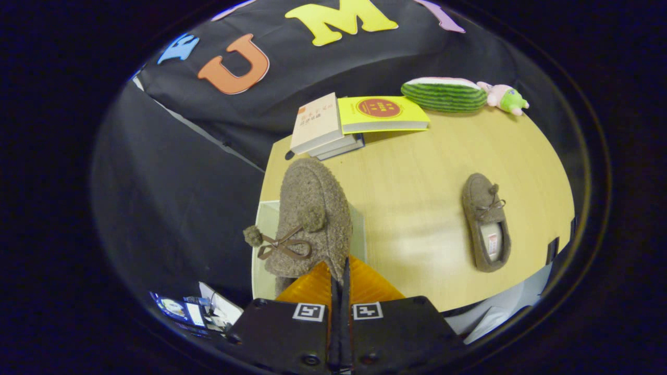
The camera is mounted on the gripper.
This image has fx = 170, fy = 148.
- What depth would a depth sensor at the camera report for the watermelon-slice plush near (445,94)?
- 34.5 cm.
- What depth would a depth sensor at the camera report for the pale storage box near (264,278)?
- 29.6 cm.
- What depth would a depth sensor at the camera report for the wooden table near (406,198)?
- 39.4 cm.
